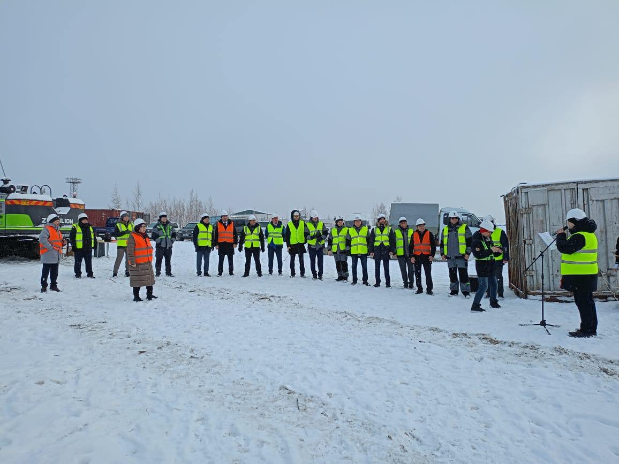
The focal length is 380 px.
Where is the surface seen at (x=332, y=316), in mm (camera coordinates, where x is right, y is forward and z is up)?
(400, 6746, -1488)

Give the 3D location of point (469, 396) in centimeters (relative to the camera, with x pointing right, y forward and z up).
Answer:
(153, 367, -157)

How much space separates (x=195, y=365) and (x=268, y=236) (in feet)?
24.1

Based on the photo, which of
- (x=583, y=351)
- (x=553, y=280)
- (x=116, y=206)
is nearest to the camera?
(x=583, y=351)

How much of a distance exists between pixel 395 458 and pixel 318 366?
5.42 feet

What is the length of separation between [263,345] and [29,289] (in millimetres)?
7371

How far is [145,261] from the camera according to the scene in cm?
776

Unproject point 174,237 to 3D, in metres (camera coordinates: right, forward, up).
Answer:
(-4.05, 11.54, -0.16)

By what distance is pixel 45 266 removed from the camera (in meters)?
8.84

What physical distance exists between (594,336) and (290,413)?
463 cm

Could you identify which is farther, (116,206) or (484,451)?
(116,206)

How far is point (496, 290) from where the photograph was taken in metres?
7.39

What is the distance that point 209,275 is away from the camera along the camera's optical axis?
1152cm

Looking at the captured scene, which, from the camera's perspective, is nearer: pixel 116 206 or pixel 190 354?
pixel 190 354

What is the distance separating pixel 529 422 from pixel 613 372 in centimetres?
176

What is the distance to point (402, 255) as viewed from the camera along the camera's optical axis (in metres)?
9.74

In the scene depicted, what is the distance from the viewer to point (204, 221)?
11.5 metres

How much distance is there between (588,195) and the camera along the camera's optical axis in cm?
769

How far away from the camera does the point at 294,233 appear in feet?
37.1

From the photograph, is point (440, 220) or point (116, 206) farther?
point (116, 206)

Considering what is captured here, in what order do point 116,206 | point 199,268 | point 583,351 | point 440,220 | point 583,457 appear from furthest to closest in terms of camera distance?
1. point 116,206
2. point 440,220
3. point 199,268
4. point 583,351
5. point 583,457

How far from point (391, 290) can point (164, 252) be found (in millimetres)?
6642

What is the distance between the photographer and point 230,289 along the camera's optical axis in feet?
30.3
